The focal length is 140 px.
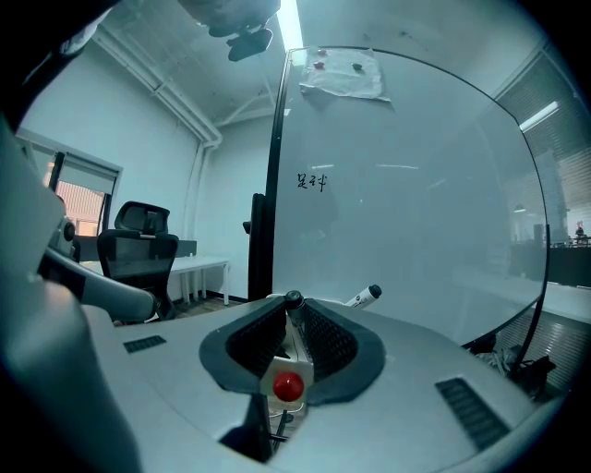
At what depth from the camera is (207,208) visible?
7.062 ft

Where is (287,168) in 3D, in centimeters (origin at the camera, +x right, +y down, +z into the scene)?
(-1.4, -11.2, 22.9)

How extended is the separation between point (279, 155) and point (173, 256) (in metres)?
1.006

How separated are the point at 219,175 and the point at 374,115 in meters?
2.582

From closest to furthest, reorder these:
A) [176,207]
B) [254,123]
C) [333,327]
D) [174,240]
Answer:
[333,327] → [174,240] → [176,207] → [254,123]

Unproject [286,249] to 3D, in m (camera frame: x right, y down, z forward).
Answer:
(-0.015, 0.026, 0.222)

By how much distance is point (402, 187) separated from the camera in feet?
0.641

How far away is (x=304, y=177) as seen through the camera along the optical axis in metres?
0.223

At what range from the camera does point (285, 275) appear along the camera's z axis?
0.720ft

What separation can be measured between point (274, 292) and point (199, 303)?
2.514 metres

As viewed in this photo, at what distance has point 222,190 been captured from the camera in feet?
7.004

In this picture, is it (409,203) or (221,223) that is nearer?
(409,203)

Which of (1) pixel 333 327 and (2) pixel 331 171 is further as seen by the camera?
(2) pixel 331 171

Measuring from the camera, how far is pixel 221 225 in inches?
82.88

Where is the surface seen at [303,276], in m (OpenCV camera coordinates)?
(0.012, 0.068, 0.215)

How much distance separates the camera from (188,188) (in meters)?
1.922

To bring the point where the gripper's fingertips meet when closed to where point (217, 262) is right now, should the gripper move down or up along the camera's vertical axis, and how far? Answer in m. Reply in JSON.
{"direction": "down", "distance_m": 0.358}

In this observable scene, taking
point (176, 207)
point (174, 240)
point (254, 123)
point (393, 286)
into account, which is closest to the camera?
point (393, 286)

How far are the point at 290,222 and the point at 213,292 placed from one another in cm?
261.8

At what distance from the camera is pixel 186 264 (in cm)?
139.2

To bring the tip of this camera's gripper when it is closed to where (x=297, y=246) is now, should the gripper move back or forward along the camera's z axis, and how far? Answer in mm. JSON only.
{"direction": "forward", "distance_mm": 113}

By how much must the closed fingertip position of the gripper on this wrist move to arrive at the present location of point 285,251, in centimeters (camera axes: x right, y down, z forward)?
(-0.9, -2.4, 11.5)

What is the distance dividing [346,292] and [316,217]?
12.7cm

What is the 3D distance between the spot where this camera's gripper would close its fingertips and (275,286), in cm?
12.3

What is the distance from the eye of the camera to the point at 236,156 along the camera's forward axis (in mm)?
2148

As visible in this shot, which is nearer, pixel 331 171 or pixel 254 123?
pixel 331 171

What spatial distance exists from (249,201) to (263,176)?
1.470ft
